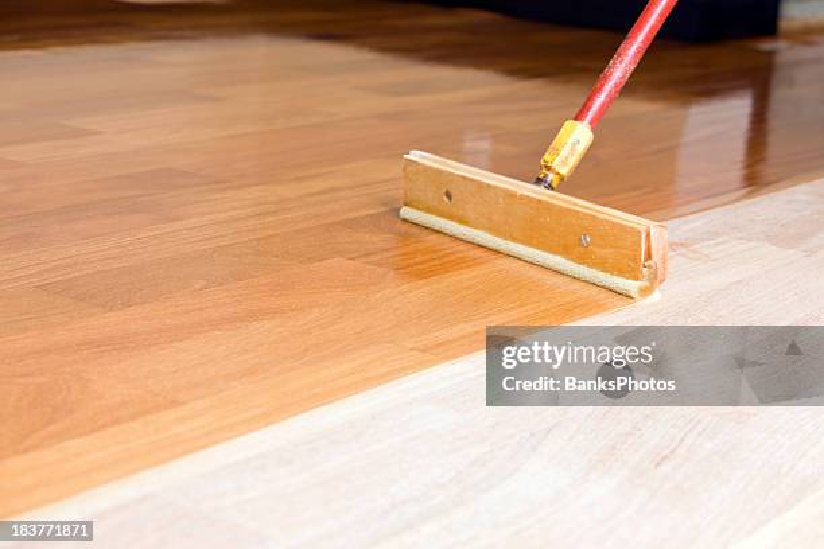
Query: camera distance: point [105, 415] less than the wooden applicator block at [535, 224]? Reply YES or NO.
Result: YES
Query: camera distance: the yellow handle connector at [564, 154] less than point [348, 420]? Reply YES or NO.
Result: NO
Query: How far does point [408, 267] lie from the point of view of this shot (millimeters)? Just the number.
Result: 2046
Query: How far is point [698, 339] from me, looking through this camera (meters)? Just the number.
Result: 1.857
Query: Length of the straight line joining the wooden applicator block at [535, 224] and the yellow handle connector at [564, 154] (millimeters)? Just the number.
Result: 116
